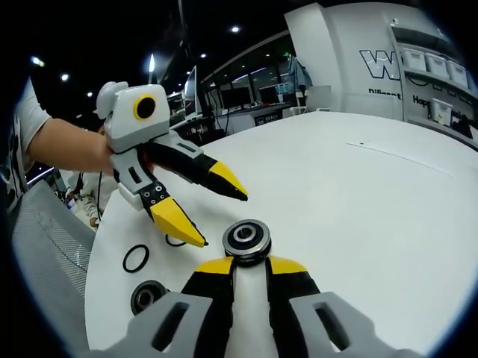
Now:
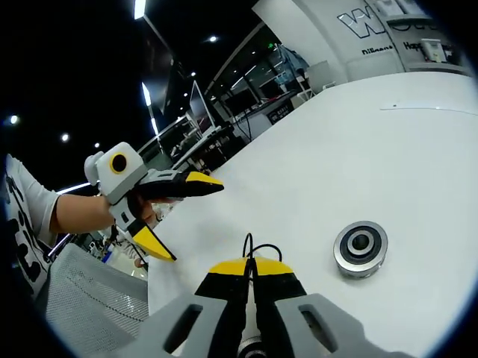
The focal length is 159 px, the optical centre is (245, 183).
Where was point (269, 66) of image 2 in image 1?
[277, 73]
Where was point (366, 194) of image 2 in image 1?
[284, 203]
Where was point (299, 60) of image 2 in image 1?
[305, 77]
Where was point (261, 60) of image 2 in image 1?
[272, 64]
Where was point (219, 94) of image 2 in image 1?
[219, 83]
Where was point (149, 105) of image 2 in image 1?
[150, 73]
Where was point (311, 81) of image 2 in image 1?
[308, 100]
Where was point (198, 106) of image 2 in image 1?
[191, 88]
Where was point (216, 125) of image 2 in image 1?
[198, 113]
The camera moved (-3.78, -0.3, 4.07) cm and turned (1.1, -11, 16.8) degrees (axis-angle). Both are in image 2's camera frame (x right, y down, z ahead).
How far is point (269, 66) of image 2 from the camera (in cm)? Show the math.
In image 1: (277, 73)
Lens distortion: too large to triangulate
Estimated depth ≈ 290.3 cm
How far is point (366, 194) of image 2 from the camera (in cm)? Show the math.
In image 1: (284, 203)
Lens distortion: too large to triangulate
Estimated depth ≈ 12.5 cm
